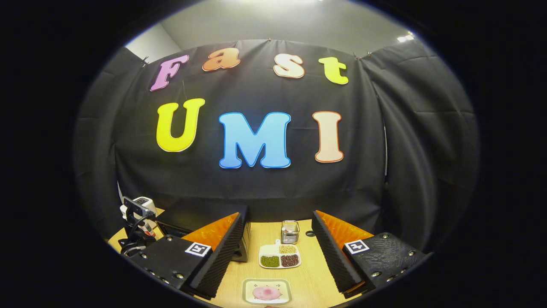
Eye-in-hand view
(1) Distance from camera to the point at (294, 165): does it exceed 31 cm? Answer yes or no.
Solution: yes
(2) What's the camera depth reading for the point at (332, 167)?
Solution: 74.1 cm
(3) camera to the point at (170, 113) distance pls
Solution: 58.9 cm
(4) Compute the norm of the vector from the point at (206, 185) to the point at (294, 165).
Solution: 48.8 cm
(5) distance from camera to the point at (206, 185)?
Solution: 65.9 cm
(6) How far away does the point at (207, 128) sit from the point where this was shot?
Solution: 64.5 cm
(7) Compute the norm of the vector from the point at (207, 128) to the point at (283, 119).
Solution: 40.7 cm
